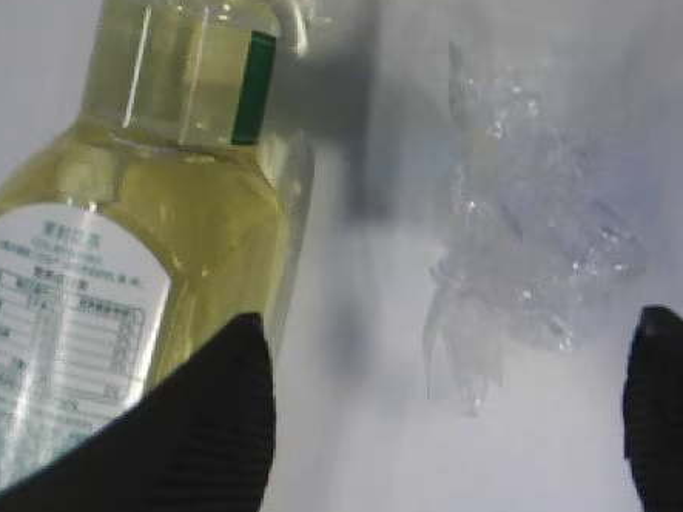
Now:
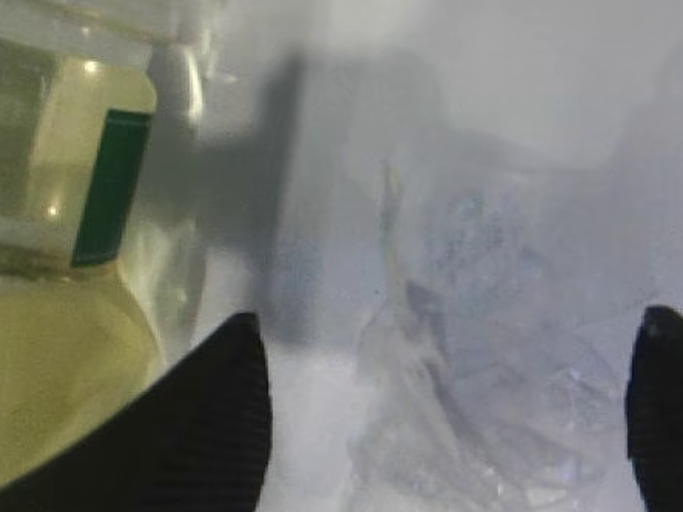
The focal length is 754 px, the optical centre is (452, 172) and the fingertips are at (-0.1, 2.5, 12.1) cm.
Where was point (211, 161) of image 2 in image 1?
[316, 82]
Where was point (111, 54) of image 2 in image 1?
out of view
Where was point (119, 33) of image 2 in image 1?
out of view
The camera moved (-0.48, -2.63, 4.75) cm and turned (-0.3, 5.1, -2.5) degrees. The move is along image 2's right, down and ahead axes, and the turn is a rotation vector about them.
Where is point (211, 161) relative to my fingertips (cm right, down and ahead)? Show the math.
Same point in image 1: (316, 82)
Lens distortion: small
Without the rotation = (316, 82) rotated by (0.3, -5.1, 2.5) degrees = (250, 69)
Disparity in y = 69 − 161 = -92 px
Pixels from centre = 69 − 172 = -103 px
Depth = (focal length × move down − pixels from centre × move ahead) / disparity = (754 × (-2.63) − (-103) × 4.75) / (-92) = (-1983.02 − (-489.25)) / (-92) = -1493.77 / (-92) = 16.2 cm
Right of the camera = (x − centre x) × depth / focal length = (211 − 452) × 16.2 / 754 = -5.2 cm
Down from the camera = (y − centre y) × depth / focal length = (161 − 172) × 16.2 / 754 = -0.2 cm
From the fingertips = (right, down, depth) − fingertips = (-5.2, -0.2, 16.2) − (-0.1, 2.5, 12.1) = (-5.1, -2.7, 4.1) cm
If I closed now, would that point be between the fingertips? no
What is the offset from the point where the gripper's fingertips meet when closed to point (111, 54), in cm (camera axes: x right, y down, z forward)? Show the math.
Same point in image 1: out of view, so can't triangulate
Estimated depth ≈ 12.5 cm
Right of the camera = (x − centre x) × depth / focal length = (111 − 452) × 12.5 / 754 = -5.7 cm
Down from the camera = (y − centre y) × depth / focal length = (54 − 172) × 12.5 / 754 = -2.0 cm
From the fingertips = (right, down, depth) − fingertips = (-5.7, -2.0, 12.5) − (-0.1, 2.5, 12.1) = (-5.6, -4.5, 0.4) cm
If I closed now, would that point be between the fingertips? no
